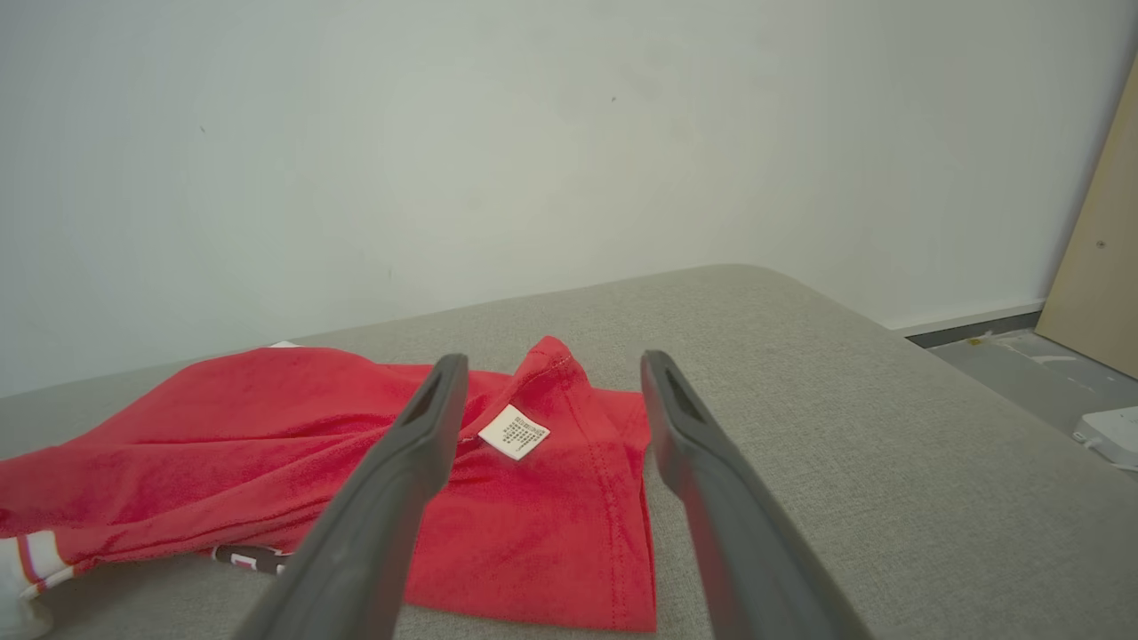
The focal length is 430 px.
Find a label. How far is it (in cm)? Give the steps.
Position in the image: (514, 432)
Edges: (493, 419), (534, 447)
Size in pixels = sqrt((534 - 493)^2 + (447 - 419)^2) = 50 px
Real size ≈ 2.9 cm
Depth = focal length * real size / size in pixels = 430 * 2.9 / 50 = 24.9 cm
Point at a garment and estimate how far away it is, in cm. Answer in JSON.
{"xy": [222, 444], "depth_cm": 24.4}
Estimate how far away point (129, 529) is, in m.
0.207
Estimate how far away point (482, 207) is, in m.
0.639
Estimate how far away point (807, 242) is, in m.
0.734
